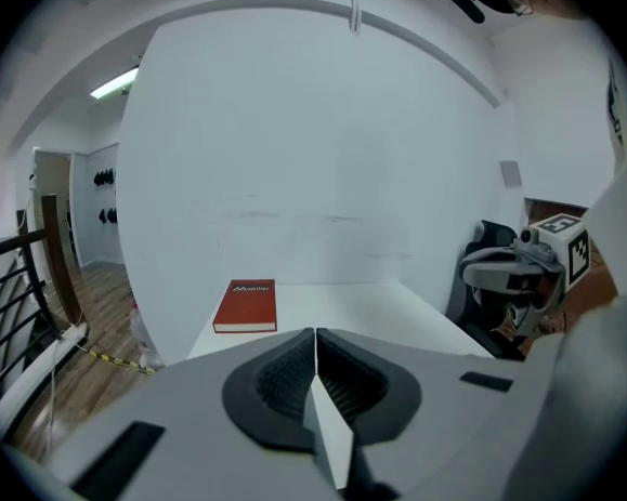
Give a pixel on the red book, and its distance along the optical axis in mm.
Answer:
[247, 304], 450 mm

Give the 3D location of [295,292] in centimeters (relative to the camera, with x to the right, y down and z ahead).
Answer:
(-6.9, 15.9, 60.2)

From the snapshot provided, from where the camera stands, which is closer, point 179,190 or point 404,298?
point 179,190

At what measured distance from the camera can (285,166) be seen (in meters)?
0.531

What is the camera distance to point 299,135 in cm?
50.8

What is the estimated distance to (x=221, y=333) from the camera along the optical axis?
36.5 centimetres

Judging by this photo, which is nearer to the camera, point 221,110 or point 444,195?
point 221,110

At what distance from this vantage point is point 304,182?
0.558 m

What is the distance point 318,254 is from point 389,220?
13.11 inches

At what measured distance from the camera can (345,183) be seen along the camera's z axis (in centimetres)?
58.3

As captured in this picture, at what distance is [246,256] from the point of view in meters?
0.594

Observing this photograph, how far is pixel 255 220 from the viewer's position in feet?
1.852

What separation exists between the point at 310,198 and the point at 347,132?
0.956 feet

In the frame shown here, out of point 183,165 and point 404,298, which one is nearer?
point 183,165

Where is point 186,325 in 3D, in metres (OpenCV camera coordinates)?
(-0.596, 0.353, 0.617)

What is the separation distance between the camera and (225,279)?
0.600m

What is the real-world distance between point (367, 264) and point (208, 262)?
0.654 meters

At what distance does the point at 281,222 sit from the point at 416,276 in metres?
0.714
